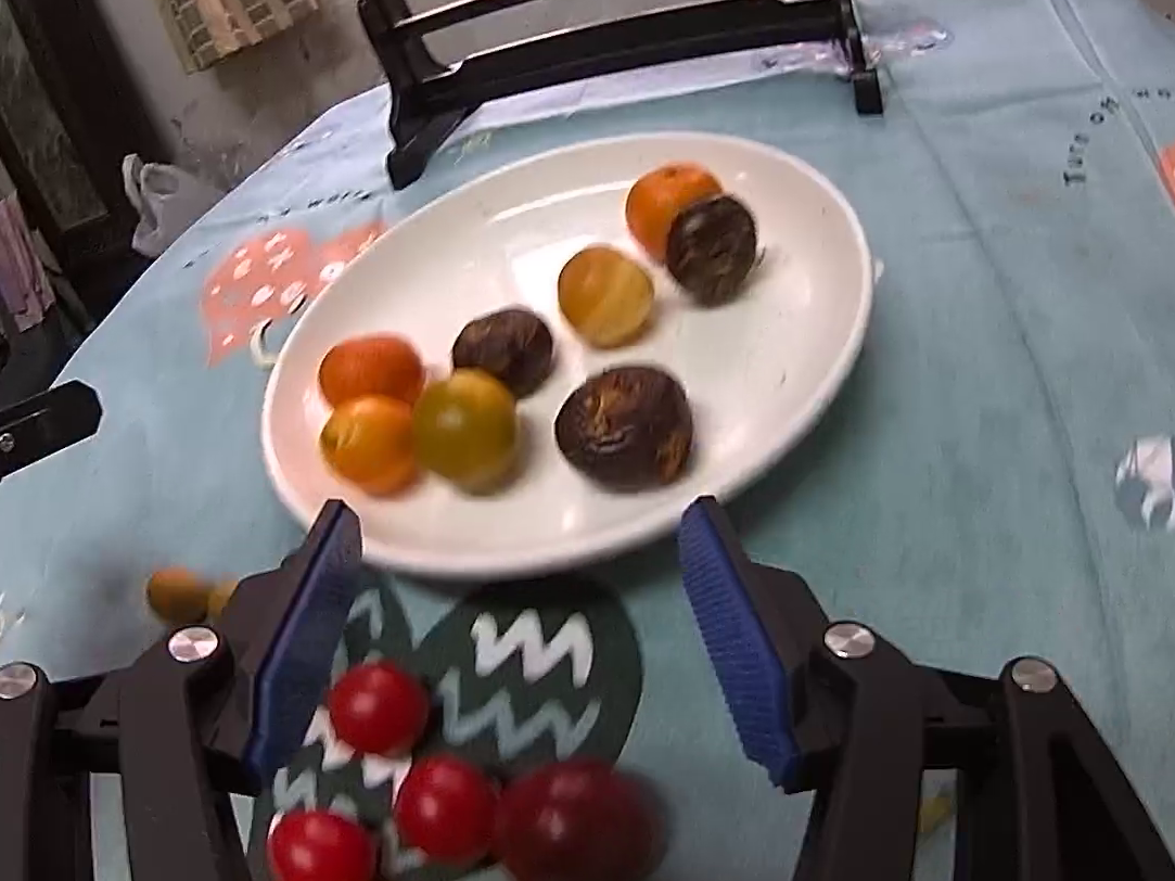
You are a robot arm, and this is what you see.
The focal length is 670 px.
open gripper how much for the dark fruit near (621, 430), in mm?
The dark fruit near (621, 430): about 44mm.
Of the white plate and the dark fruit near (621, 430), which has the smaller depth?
Looks like the dark fruit.
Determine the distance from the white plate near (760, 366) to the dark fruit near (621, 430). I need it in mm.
I'd say 66mm.
